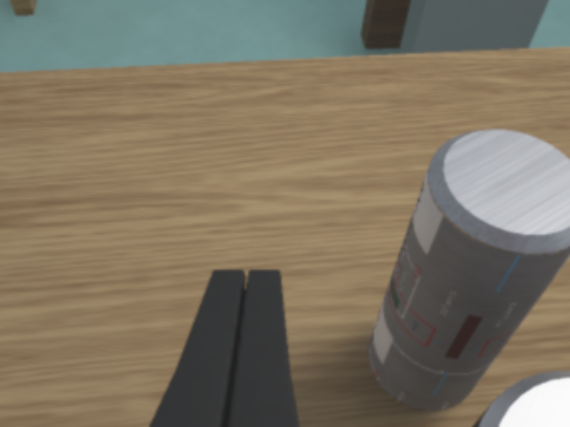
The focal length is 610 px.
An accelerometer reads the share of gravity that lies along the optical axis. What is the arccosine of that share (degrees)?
39 deg
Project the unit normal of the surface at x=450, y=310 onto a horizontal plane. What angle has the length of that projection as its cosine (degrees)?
0 deg
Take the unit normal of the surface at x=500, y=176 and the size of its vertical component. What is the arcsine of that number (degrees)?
90 deg
